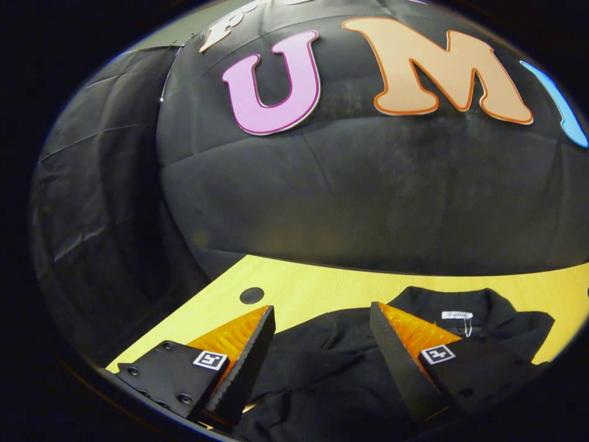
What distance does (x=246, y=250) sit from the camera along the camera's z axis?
587mm

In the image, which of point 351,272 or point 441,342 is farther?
point 351,272

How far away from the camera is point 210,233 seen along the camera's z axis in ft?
2.050

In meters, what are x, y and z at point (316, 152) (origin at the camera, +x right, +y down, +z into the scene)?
(0.043, -0.161, 0.394)

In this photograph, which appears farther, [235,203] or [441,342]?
[235,203]

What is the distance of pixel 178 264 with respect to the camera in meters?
0.779

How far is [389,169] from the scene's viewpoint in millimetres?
334

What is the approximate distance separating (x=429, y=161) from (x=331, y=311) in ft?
1.108

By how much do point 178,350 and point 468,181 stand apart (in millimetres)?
448

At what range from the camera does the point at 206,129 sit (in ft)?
1.489

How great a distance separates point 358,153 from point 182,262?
2.739 feet

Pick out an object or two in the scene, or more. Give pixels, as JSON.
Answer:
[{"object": "garment", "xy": [327, 368]}]

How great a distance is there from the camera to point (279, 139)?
15.96 inches

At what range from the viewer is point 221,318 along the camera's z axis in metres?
0.301

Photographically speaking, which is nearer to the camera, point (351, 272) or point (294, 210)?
point (351, 272)

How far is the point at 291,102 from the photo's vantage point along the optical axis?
353 millimetres

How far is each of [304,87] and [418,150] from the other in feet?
0.862

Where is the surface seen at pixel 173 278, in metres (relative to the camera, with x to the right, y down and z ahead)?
(-0.547, 0.269, 0.751)
